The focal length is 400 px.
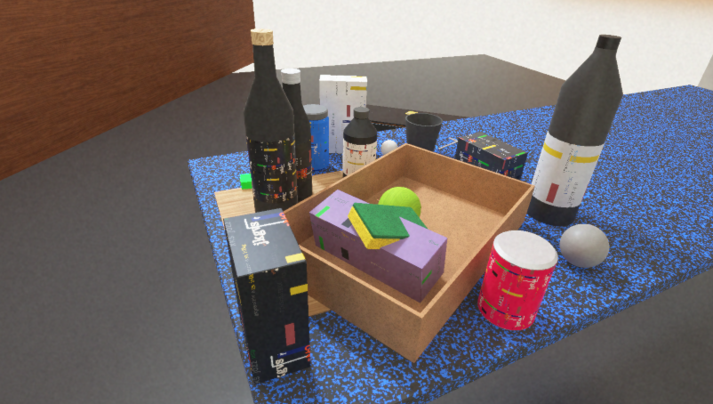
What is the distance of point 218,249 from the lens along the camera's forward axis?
631mm

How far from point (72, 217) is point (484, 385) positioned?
7.345 ft

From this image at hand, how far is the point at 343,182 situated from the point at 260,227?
11.01 inches

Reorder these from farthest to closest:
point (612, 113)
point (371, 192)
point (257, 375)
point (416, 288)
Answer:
point (371, 192)
point (612, 113)
point (416, 288)
point (257, 375)

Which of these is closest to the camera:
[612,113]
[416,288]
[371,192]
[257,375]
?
[257,375]

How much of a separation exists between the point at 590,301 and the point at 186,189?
2.416m

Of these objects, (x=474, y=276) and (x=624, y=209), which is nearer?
(x=474, y=276)

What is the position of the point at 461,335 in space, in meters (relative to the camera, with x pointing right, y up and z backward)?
(0.132, -0.168, -0.504)

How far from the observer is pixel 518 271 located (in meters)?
0.462

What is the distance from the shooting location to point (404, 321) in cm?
44.7

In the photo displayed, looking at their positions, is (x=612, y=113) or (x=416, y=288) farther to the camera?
(x=612, y=113)

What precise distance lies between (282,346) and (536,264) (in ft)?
0.968

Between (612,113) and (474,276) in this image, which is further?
(612,113)

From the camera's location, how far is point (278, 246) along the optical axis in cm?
39.1

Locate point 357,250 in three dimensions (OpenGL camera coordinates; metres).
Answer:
(0.002, -0.069, -0.569)

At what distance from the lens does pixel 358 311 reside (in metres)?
0.492

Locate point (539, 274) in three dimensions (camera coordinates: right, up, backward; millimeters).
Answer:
(209, -83, -459)

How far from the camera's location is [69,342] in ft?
5.054

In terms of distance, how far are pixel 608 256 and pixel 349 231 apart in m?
0.430

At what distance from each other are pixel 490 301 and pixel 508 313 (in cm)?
2.6

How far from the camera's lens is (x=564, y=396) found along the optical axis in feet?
4.643

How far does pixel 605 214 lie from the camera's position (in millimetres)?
760

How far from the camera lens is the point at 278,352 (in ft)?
1.390
